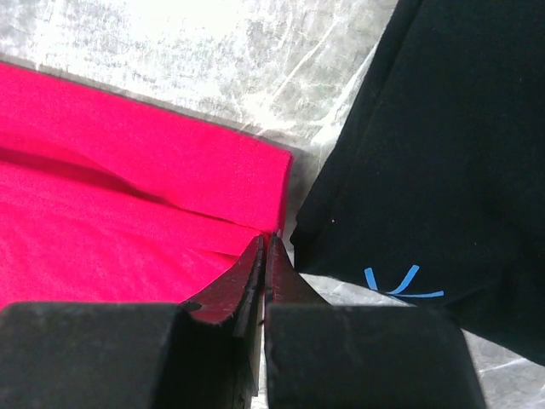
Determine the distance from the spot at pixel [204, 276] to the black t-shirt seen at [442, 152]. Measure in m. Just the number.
0.124

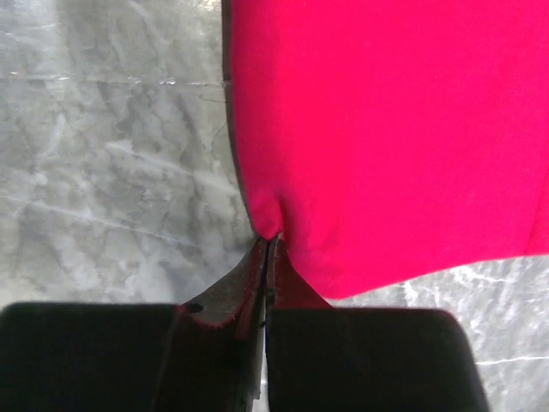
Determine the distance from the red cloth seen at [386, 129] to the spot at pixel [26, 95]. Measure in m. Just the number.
0.132

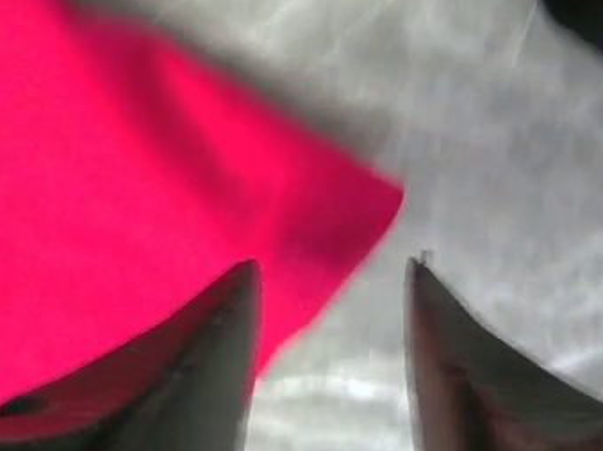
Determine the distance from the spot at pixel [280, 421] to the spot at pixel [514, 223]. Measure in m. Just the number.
0.106

